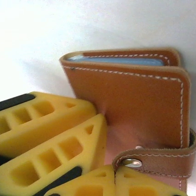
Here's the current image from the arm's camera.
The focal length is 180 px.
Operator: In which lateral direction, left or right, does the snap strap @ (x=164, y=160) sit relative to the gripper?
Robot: Going by the photo, right.
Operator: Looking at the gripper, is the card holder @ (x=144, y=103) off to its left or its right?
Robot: Pretty sure it's right.
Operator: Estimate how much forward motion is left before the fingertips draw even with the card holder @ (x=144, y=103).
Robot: The card holder @ (x=144, y=103): 0.006 meters.
